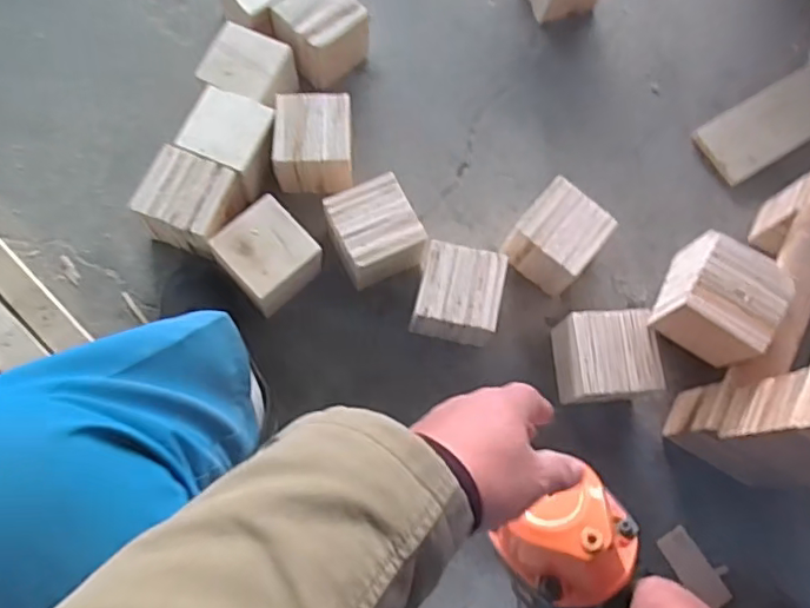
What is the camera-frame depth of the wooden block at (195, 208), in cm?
82.5
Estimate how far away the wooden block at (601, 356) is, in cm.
78.7
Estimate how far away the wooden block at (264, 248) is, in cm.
80.0
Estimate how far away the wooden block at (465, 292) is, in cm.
79.6
